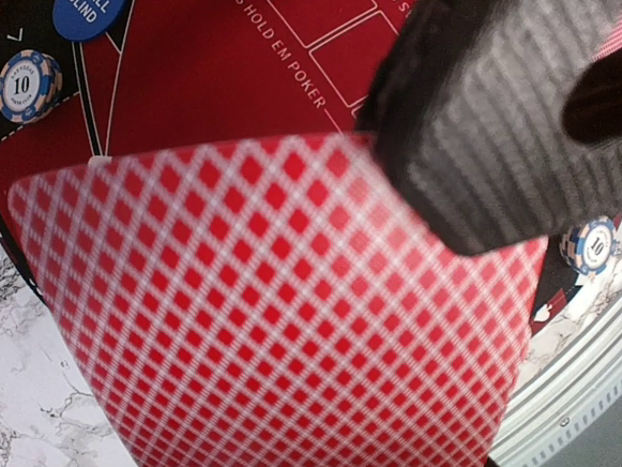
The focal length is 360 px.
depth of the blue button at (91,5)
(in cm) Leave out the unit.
15

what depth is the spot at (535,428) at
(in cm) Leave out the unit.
24

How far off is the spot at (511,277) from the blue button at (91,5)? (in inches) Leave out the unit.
9

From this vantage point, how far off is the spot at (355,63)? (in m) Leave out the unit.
0.17

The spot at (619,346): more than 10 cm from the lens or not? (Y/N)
Y.

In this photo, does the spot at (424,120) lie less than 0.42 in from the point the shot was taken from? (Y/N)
N.

